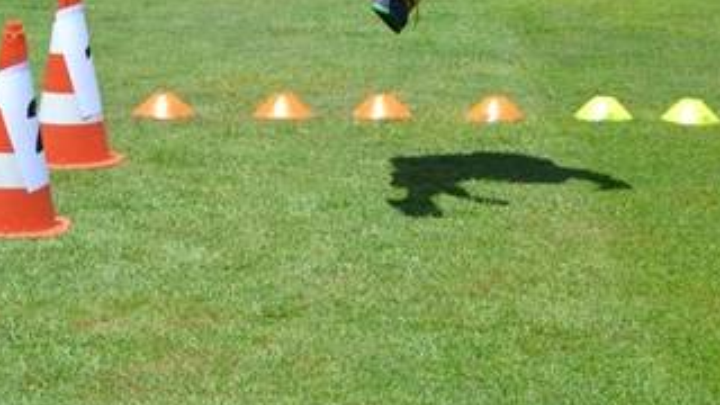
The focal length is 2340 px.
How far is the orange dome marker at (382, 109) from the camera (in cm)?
921.9
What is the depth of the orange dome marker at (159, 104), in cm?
913.3
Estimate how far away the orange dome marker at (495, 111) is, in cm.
927.0
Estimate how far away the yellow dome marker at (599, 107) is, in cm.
930.1
